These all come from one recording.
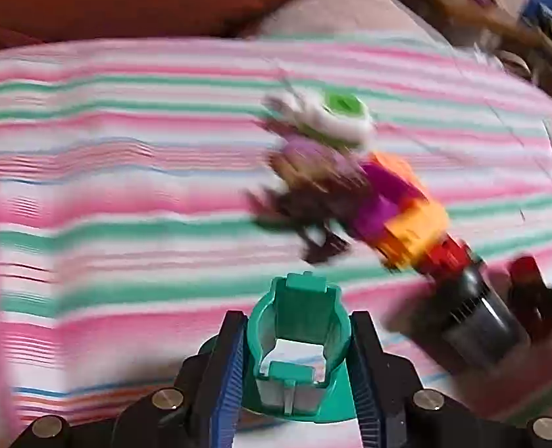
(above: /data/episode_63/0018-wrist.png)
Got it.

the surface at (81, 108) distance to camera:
30.7 centimeters
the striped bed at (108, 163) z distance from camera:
27.1 centimeters
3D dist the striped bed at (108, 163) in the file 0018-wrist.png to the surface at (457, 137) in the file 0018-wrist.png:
37.6 centimeters
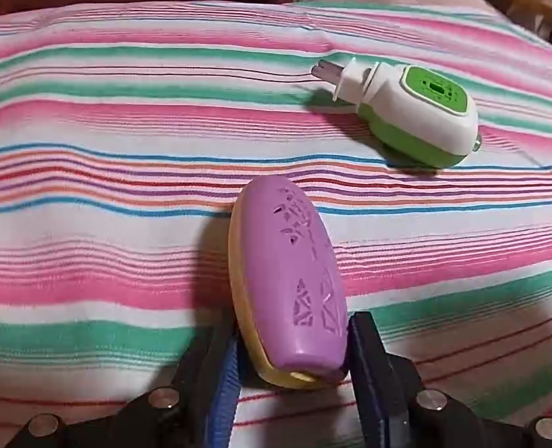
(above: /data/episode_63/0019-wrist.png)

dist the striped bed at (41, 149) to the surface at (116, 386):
10.9 centimeters
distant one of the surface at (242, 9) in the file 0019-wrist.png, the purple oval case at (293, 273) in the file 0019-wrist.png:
the surface at (242, 9) in the file 0019-wrist.png
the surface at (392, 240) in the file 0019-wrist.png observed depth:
17.2 centimeters
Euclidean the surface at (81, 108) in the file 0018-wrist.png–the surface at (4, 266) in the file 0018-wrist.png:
16.1 centimeters
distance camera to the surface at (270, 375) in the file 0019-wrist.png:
10.4 centimeters
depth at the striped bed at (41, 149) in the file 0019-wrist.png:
15.5 centimeters
